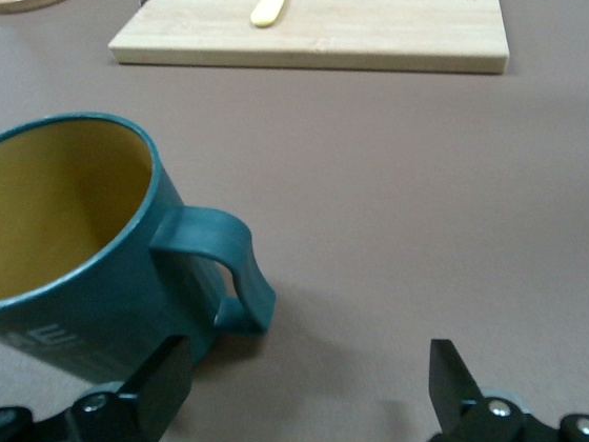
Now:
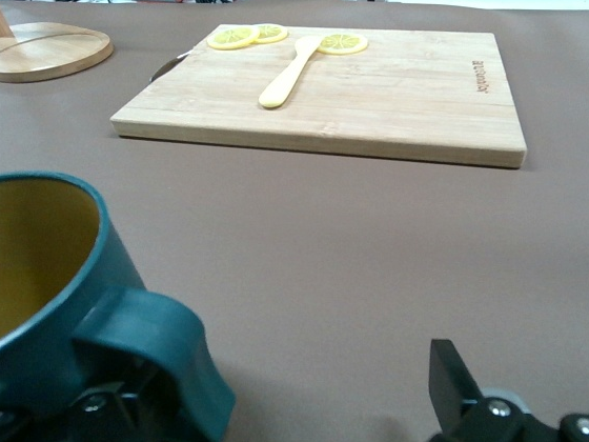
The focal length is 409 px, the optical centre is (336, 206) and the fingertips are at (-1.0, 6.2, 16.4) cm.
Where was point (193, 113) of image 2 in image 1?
[187, 35]
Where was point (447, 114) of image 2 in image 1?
[435, 23]
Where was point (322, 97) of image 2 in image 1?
[312, 12]
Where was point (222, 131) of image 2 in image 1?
[218, 52]
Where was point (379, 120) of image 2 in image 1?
[368, 33]
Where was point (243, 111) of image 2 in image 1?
[236, 31]
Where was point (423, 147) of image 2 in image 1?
[411, 58]
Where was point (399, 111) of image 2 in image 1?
[388, 22]
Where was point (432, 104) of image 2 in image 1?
[421, 14]
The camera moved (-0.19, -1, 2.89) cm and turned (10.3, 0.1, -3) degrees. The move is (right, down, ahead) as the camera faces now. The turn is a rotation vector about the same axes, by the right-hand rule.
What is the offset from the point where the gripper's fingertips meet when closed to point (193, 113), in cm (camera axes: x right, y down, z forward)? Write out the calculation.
Match in image 1: (187, 35)
Lens distortion: small
With the camera's turn undone = (187, 35) rotated by (-10.3, -0.1, 3) degrees = (201, 109)
Disparity in x = 201 - 193 = 8 px, too small to triangulate
Depth ~ 33.7 cm
Right of the camera = (x - centre x) * depth / focal length = (193 - 336) * 33.7 / 409 = -11.8 cm
Down from the camera = (y - centre y) * depth / focal length = (113 - 206) * 33.7 / 409 = -7.7 cm
From the fingertips = (right, down, depth) - fingertips = (-11.8, -7.7, 33.7) - (-1.0, 6.2, 16.4) = (-10.8, -13.9, 17.3) cm
Between the fingers? no
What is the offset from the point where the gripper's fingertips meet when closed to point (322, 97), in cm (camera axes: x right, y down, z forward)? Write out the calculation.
Match in image 1: (312, 12)
Lens distortion: small
With the camera's turn undone = (312, 12) rotated by (-10.3, -0.1, 3) degrees = (321, 95)
Disparity in y = 95 - 97 = -2 px, too small to triangulate
Depth ~ 35.1 cm
Right of the camera = (x - centre x) * depth / focal length = (322 - 336) * 35.1 / 409 = -1.2 cm
Down from the camera = (y - centre y) * depth / focal length = (97 - 206) * 35.1 / 409 = -9.4 cm
From the fingertips = (right, down, depth) - fingertips = (-1.2, -9.4, 35.1) - (-1.0, 6.2, 16.4) = (-0.2, -15.6, 18.7) cm
Between the fingers? no
